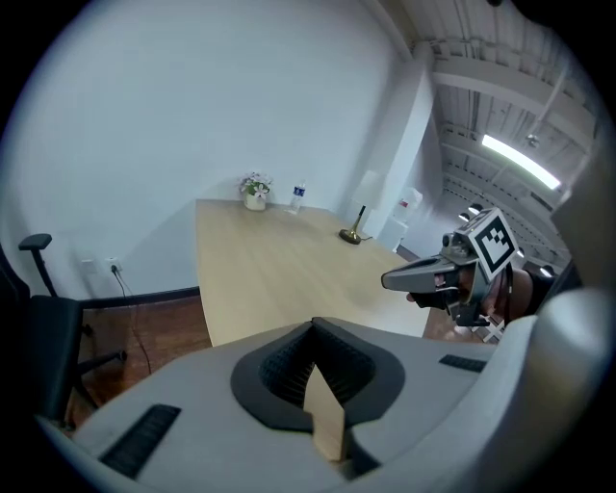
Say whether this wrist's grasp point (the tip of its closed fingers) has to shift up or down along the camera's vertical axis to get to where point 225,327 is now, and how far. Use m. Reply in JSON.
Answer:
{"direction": "down", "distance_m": 0.082}

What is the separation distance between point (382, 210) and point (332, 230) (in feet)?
3.079

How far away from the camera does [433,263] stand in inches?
7.00

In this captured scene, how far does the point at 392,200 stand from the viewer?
145.7 centimetres

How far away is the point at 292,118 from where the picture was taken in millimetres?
649

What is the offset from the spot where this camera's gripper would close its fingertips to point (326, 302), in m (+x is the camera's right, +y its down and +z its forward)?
(0.032, 0.083, 0.214)

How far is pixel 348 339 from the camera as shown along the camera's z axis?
72 mm

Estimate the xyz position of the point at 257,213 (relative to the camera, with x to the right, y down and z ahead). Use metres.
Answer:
(-0.256, -0.155, 0.678)

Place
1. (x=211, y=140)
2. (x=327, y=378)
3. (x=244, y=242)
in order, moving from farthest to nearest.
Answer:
(x=211, y=140) → (x=244, y=242) → (x=327, y=378)

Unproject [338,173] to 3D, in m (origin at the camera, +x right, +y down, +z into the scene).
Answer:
(0.232, -0.577, 1.092)

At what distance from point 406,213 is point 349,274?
1705mm

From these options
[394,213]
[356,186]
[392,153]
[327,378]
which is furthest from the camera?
[394,213]

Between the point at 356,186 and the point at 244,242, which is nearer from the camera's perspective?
the point at 244,242

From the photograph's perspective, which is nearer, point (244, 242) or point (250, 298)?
point (250, 298)

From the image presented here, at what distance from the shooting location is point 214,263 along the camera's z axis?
1.020ft

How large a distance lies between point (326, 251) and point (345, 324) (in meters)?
0.467

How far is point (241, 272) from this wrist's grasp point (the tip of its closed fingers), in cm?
26.7

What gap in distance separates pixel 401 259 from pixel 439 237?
15.584 ft

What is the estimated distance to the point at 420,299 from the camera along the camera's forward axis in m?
0.192

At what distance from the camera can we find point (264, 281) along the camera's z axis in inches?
12.60

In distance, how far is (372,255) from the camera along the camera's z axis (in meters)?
0.674

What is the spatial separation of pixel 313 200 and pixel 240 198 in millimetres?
552

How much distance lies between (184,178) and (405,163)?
1.797 metres

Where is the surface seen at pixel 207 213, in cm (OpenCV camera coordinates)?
(-42.1, -13.0, 51.7)

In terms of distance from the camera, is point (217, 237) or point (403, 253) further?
point (403, 253)

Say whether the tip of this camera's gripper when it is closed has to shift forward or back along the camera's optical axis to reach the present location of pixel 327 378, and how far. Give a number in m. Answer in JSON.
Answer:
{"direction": "back", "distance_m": 0.028}

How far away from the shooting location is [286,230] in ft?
1.996
